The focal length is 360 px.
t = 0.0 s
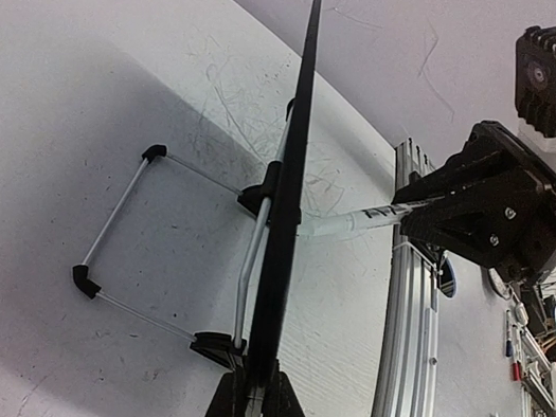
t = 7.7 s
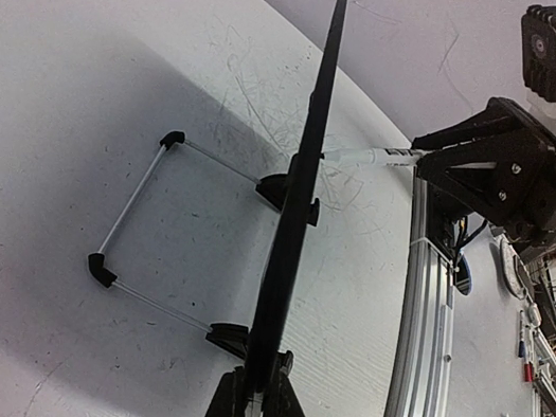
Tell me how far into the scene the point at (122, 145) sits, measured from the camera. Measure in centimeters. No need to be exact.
Looks like 29 centimeters.
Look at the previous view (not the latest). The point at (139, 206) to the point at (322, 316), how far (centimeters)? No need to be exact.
Best guess: 21 centimeters.
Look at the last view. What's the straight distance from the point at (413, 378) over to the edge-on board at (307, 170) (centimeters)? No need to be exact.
Estimated: 38 centimeters.
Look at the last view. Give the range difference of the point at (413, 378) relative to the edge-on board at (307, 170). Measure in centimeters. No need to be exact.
It's 28 centimeters farther away.
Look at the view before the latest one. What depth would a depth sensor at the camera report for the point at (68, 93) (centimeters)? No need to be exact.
The camera is 29 centimeters from the point at (68, 93).
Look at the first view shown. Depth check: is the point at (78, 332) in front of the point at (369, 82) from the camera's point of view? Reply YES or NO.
YES
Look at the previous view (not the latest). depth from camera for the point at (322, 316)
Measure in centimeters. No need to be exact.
36 centimeters from the camera.
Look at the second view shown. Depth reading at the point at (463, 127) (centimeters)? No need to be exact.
I'd estimate 21 centimeters.
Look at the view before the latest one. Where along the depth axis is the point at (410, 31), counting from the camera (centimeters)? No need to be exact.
About 58 centimeters.
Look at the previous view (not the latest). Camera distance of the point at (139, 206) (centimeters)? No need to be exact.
Maybe 29 centimeters.
